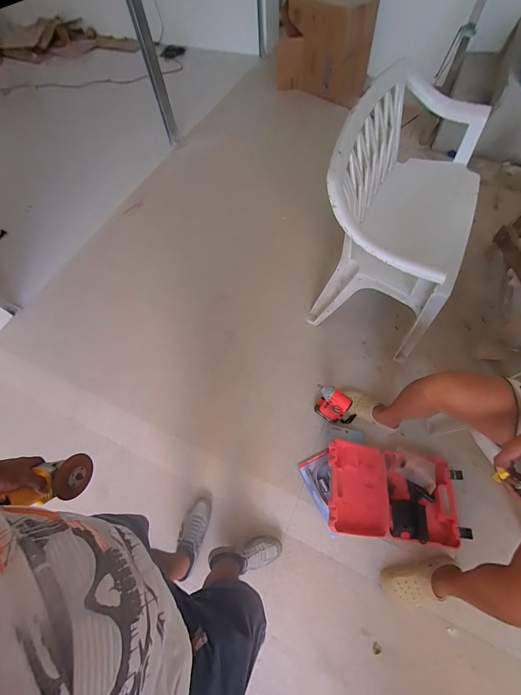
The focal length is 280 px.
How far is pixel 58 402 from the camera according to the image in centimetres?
145.8

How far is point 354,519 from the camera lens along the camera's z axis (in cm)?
100.5

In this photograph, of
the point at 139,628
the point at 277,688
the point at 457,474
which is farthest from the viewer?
the point at 457,474

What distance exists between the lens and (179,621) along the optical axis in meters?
0.435

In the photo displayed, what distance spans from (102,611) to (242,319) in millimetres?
1714

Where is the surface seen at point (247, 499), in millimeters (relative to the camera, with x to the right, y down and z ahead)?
(-55, 629, 1149)

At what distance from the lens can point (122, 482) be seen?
1.210 metres

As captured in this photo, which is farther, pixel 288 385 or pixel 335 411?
pixel 288 385

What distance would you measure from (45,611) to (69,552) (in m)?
0.059

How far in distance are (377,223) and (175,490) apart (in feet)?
4.999

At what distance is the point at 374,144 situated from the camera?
1.167m

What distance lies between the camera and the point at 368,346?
1431 mm

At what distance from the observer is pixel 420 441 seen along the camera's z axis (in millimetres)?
1243

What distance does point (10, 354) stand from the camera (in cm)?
156.4

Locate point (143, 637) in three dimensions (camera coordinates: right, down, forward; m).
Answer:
(-0.117, 0.290, 0.276)

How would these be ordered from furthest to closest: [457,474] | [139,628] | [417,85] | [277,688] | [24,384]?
[24,384], [417,85], [457,474], [277,688], [139,628]

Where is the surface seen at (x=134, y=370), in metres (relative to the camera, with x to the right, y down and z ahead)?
(-0.698, 0.130, 1.538)

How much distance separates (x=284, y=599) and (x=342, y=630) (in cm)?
21.4

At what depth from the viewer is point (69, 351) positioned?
1605mm

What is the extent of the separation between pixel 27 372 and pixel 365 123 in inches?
80.33

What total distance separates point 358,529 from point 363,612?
0.967 feet

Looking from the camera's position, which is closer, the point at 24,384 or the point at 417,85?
the point at 417,85
